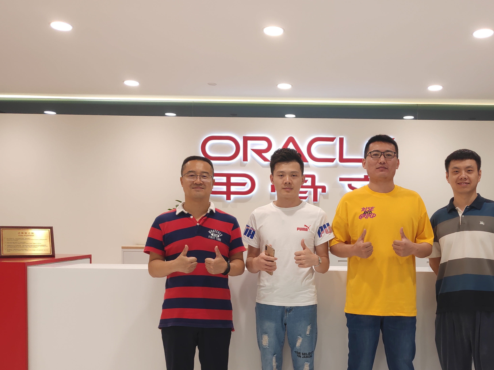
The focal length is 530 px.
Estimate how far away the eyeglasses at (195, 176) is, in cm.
288.2
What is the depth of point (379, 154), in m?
2.892
